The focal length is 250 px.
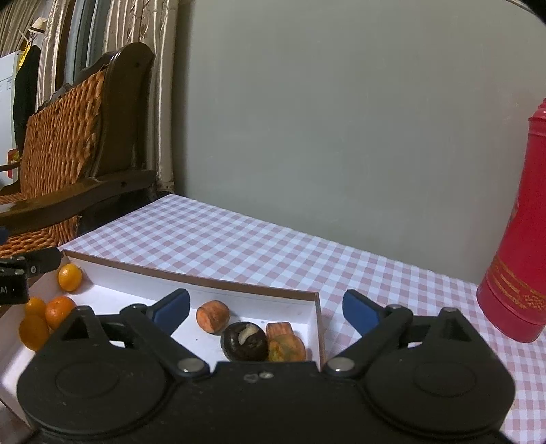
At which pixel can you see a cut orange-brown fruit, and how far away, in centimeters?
[213,315], 23.5 centimeters

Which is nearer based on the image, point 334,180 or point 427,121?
point 427,121

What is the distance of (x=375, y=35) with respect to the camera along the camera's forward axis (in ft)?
0.998

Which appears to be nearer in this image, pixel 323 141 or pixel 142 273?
pixel 142 273

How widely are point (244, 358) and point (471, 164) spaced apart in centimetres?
42.3

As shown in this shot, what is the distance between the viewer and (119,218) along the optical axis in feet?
1.545

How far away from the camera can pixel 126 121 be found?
1.660 ft

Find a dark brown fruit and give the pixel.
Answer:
(244,342)

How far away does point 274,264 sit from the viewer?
36.7 cm

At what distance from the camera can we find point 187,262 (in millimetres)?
354

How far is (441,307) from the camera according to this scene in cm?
28.3

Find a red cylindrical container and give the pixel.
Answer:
[519,239]

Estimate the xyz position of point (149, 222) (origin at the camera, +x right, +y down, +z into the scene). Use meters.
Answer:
(-0.230, -0.017, 0.461)

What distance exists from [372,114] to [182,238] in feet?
1.259

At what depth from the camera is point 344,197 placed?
17.54 inches

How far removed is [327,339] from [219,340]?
11.1 centimetres

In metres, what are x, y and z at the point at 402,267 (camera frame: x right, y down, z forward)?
(0.220, 0.059, 0.373)

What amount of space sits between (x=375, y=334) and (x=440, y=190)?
15.28 inches

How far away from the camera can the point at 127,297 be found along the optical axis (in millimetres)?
268

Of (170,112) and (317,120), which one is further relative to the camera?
(170,112)
